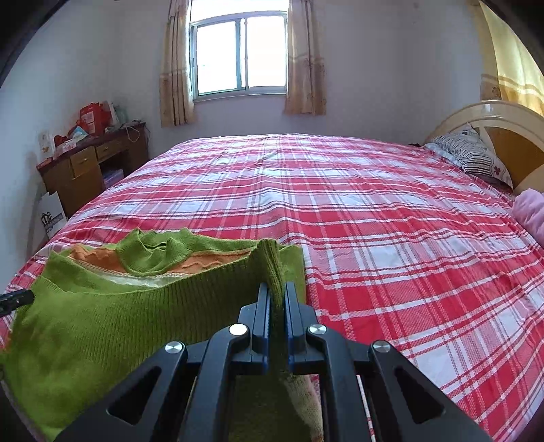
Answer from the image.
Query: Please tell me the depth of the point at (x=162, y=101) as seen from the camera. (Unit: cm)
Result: 156.7 centimetres
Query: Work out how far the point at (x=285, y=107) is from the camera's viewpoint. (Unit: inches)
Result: 68.9 inches
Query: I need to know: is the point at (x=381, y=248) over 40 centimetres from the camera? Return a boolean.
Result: false
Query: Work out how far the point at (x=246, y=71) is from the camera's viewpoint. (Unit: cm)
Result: 160.5 centimetres
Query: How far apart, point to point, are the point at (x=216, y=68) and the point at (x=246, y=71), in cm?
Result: 32.9 centimetres
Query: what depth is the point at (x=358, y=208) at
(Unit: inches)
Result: 14.5 inches
